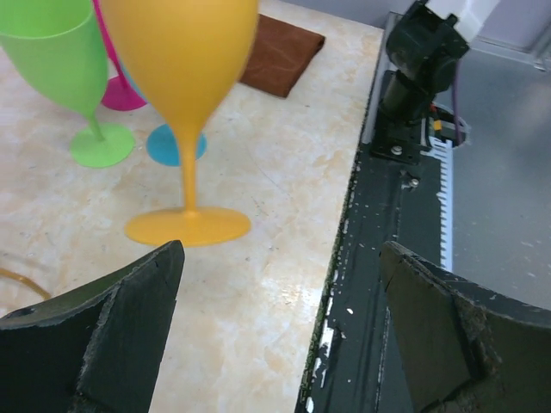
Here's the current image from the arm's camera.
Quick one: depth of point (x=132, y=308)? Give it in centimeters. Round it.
10 centimeters
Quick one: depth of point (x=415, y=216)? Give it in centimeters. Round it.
41 centimeters
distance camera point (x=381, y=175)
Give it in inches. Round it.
17 inches
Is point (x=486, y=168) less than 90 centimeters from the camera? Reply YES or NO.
YES
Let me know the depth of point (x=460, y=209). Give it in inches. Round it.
17 inches
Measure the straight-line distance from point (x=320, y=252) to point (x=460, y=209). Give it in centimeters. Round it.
19 centimeters
